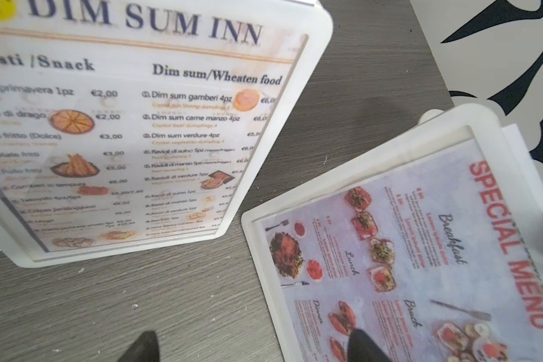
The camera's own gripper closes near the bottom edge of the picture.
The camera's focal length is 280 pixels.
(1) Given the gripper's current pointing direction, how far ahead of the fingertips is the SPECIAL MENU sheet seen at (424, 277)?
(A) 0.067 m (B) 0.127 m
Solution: (A)
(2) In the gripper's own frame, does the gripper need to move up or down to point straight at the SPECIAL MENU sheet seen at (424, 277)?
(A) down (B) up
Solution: (A)
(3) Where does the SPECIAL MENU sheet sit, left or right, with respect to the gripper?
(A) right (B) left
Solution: (A)
